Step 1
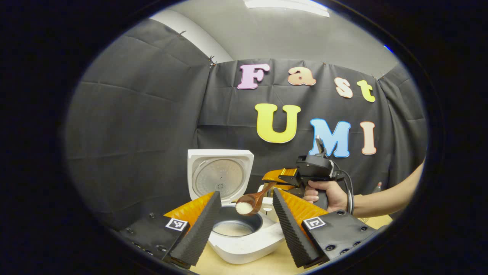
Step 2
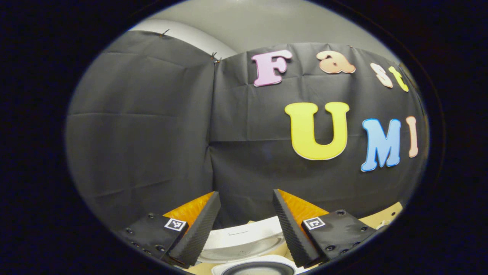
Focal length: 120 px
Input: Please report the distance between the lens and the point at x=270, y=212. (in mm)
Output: Looking through the camera, the point at x=270, y=212 is about 640 millimetres away.
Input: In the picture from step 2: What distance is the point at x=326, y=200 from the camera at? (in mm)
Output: The range from the camera to the point at x=326, y=200 is 495 millimetres.
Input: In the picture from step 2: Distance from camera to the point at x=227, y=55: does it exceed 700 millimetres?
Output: yes
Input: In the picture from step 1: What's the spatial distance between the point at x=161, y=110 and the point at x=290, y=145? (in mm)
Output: The segment joining the point at x=161, y=110 and the point at x=290, y=145 has a length of 991 millimetres.
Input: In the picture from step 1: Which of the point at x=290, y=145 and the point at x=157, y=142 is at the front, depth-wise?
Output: In the depth comparison of the point at x=290, y=145 and the point at x=157, y=142, the closer one is the point at x=157, y=142.
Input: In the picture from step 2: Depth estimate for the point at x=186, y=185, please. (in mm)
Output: The point at x=186, y=185 has a depth from the camera of 633 millimetres.
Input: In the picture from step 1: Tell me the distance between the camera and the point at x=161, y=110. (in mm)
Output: The distance between the camera and the point at x=161, y=110 comes out to 691 millimetres.
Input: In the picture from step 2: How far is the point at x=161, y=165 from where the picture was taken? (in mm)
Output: Measured from the camera, the point at x=161, y=165 is 525 millimetres away.
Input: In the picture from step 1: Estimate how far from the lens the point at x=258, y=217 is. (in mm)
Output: Measured from the camera, the point at x=258, y=217 is 388 millimetres away.
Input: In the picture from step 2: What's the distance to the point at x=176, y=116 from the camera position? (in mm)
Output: The z-distance from the camera to the point at x=176, y=116 is 619 millimetres.
